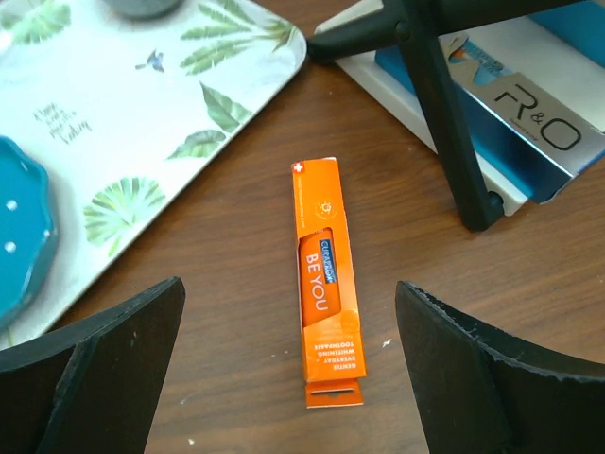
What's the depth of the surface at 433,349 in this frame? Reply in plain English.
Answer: It's about 10.7 cm away.
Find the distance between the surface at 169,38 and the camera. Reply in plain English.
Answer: I'd estimate 37.4 cm.
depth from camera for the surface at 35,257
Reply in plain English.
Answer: That's 26.5 cm.
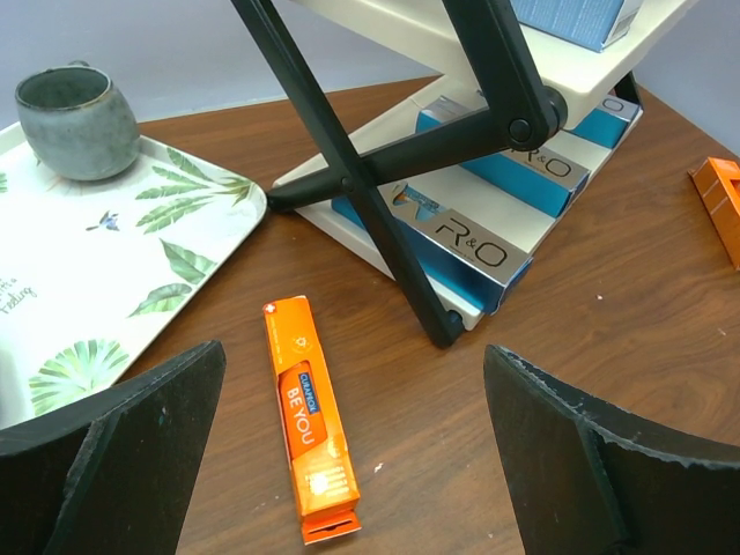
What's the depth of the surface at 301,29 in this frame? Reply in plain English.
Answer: It's about 57.0 cm away.
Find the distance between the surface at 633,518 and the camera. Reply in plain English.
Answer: I'd estimate 6.5 cm.
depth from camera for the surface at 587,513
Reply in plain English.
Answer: That's 7.8 cm.
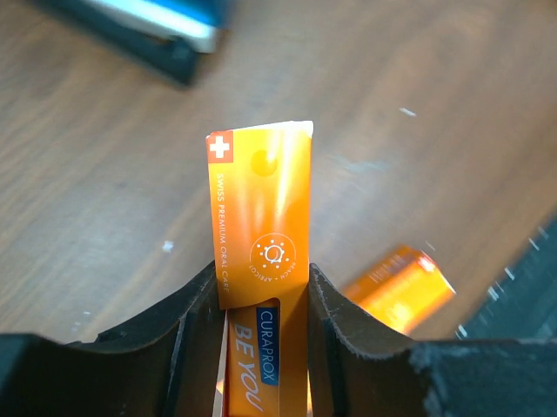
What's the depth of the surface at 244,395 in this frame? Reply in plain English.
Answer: It's about 13.4 cm away.
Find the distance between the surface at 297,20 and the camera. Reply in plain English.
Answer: I'd estimate 25.2 cm.
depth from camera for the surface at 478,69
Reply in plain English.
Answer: That's 27.9 cm.
